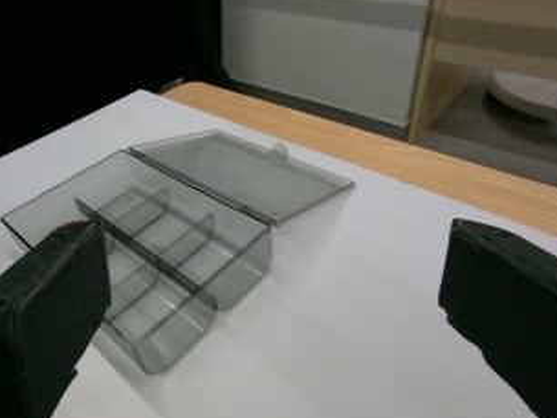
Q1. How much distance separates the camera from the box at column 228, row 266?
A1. 9.9 inches.

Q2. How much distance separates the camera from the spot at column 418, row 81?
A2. 55.7 inches.

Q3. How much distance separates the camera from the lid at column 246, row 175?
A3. 15.8 inches.

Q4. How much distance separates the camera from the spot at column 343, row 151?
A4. 18.4 inches.

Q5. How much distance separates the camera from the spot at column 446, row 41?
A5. 51.6 inches.

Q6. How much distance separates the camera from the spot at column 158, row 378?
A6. 9.5 inches.

